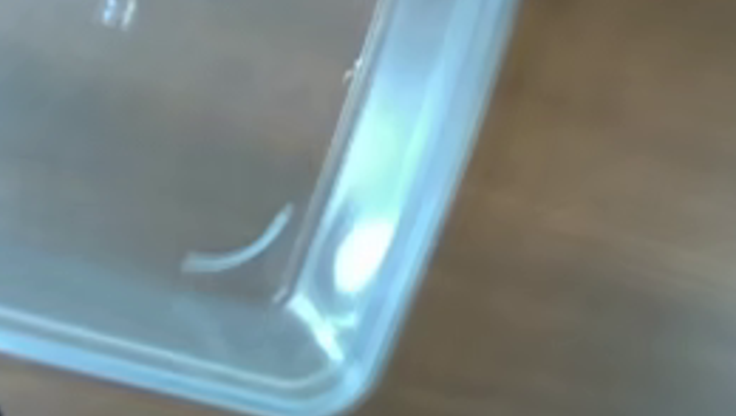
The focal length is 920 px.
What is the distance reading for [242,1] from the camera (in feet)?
1.007

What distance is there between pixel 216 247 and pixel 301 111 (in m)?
0.053

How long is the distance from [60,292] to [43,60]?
0.074 m

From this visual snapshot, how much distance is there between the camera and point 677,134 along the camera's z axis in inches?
13.28

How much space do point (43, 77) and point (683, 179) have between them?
227 millimetres

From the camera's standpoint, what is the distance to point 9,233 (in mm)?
301

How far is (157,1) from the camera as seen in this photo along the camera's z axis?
0.992 feet

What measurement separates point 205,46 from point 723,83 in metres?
0.192

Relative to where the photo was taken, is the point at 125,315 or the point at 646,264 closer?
the point at 125,315

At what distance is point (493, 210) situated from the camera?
1.075 feet

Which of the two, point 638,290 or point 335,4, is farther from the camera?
point 638,290

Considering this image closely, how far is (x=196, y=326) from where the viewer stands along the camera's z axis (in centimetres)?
31.3

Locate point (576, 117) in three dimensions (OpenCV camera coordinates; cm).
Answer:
(7.6, -3.3, 33.0)

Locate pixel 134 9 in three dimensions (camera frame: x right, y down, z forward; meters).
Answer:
(-0.075, -0.065, 0.302)

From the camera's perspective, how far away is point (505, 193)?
328 mm

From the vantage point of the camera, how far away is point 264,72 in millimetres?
310

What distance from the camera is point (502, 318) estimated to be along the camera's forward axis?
1.085 ft

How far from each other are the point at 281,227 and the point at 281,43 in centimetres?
6.2

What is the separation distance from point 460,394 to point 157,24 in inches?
6.45

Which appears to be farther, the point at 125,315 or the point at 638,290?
the point at 638,290

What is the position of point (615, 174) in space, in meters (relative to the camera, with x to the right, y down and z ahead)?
(0.092, -0.013, 0.334)
